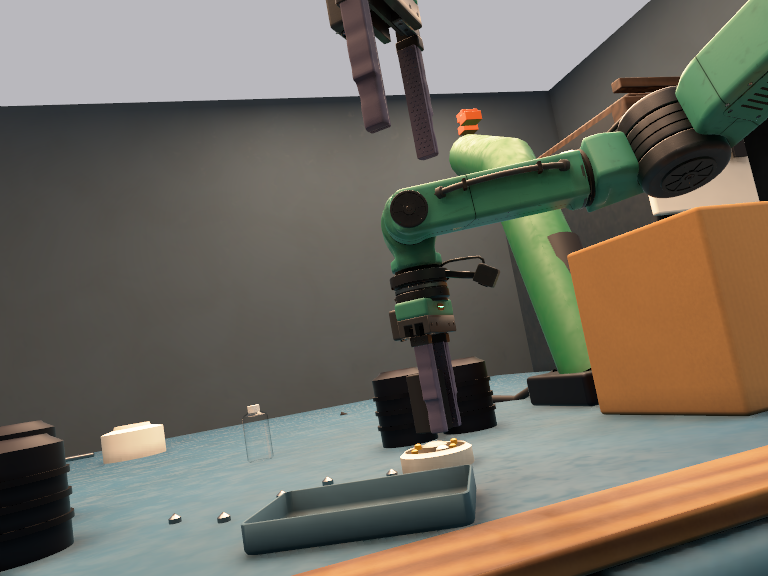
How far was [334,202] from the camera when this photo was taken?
3678 millimetres

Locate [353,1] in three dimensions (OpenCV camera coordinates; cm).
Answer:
(-2.2, -20.9, 44.4)

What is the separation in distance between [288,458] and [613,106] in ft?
5.743

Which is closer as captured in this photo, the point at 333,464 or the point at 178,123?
the point at 333,464

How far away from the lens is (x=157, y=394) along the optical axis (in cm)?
320.7

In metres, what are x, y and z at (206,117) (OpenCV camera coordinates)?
(-1.034, -0.993, 3.543)

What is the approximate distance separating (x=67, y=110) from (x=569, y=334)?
10.198 feet

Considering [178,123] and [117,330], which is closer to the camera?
[117,330]

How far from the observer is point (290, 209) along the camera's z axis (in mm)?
3592

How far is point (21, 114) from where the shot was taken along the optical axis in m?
3.256

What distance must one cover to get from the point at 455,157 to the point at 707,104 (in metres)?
1.560

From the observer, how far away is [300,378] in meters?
3.436

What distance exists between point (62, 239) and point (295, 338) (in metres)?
1.334

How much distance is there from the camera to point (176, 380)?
10.649ft

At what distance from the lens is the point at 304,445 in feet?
4.853

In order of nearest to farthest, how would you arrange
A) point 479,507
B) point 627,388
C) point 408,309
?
point 479,507 → point 408,309 → point 627,388

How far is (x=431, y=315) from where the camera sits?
68.0 centimetres

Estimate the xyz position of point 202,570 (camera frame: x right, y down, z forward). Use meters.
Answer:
(-0.164, 0.256, 0.550)

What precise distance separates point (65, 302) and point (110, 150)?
0.869 meters

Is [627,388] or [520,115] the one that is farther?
[520,115]

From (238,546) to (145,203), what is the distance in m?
3.073

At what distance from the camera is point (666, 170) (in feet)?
1.996

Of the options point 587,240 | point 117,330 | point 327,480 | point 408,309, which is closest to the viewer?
point 408,309
